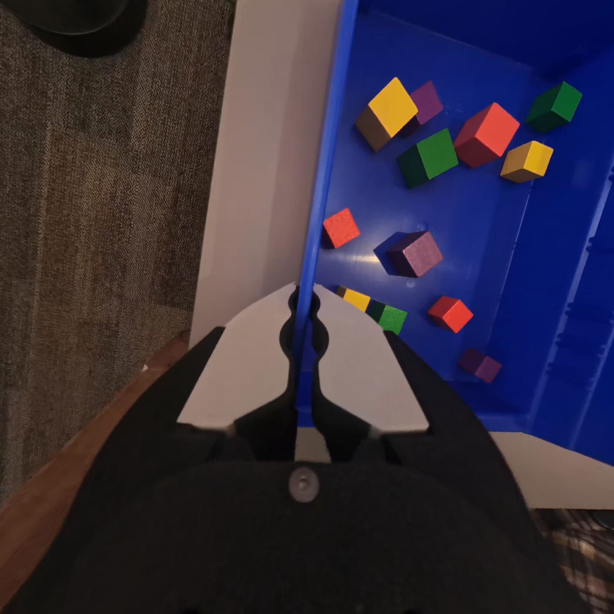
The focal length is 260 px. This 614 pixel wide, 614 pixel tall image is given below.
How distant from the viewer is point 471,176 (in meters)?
0.205

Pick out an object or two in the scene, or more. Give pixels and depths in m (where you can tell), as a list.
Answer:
- cubes [428,156]: 0.172 m
- blue box [491,232]: 0.218 m
- yellow cube [356,298]
- green cube [392,318]: 0.196 m

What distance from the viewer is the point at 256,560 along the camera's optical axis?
40 millimetres

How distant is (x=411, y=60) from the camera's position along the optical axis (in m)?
0.179

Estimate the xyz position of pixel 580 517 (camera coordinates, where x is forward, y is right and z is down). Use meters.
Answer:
(0.370, 0.392, 0.303)

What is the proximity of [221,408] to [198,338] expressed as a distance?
0.146 metres

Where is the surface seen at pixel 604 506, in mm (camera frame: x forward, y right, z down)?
(321, 370, 248)

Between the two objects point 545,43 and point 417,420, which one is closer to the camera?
point 417,420

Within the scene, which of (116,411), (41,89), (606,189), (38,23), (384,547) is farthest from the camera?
(41,89)

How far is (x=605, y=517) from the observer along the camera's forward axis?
0.350m

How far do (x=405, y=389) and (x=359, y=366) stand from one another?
0.047ft

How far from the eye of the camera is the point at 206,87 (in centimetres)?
80.0

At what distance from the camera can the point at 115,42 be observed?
723mm

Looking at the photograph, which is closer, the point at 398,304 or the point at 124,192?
the point at 398,304

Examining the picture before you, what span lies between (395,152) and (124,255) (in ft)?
3.119

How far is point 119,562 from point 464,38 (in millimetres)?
300

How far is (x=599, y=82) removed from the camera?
0.175m

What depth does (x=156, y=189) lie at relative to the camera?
0.834 meters
